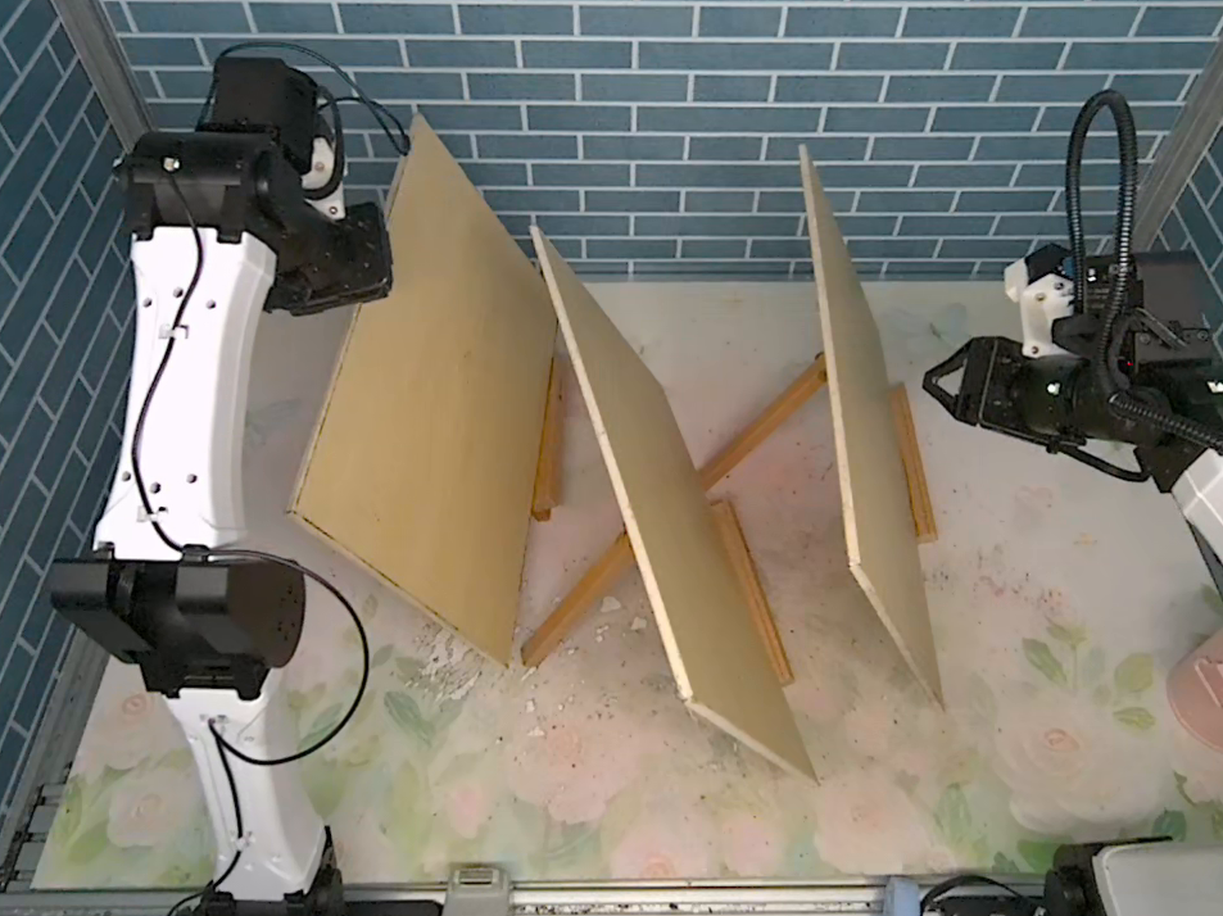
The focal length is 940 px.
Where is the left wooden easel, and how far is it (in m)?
(548, 481), 0.967 m
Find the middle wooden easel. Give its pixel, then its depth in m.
(553, 486), 0.963 m
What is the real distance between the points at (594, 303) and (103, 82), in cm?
58.3
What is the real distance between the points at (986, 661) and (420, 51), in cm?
84.8
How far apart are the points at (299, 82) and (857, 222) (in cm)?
76.6
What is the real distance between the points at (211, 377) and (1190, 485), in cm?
54.1
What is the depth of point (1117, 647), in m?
0.928
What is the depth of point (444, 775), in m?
0.844
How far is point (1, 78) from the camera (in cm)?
86.5
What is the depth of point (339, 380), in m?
0.728
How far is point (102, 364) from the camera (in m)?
1.021
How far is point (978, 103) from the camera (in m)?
1.069
